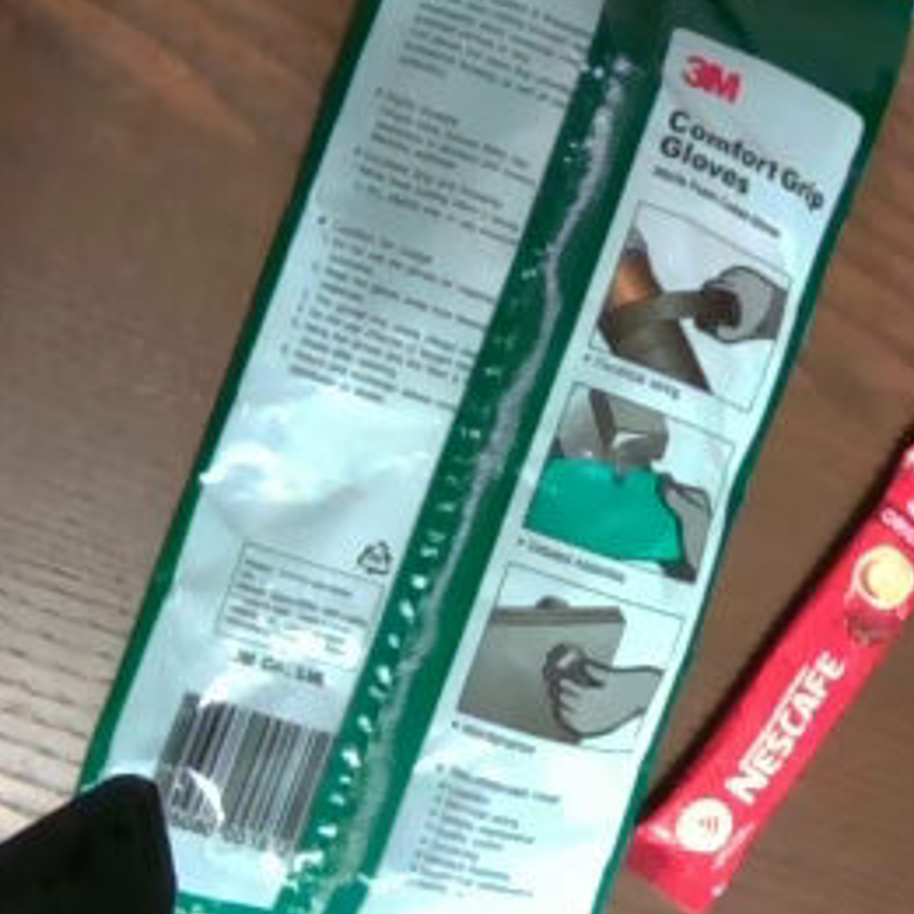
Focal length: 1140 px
Tell me if the barcode is wider than 0.084 metres. Yes or no?

No.

